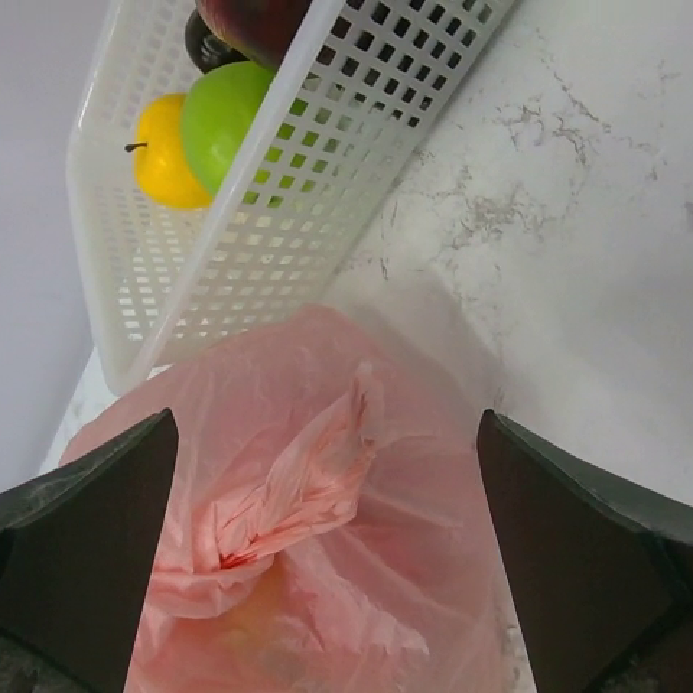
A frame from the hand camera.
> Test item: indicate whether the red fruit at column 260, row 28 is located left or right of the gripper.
left
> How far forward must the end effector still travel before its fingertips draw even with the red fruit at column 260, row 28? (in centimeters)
13.7
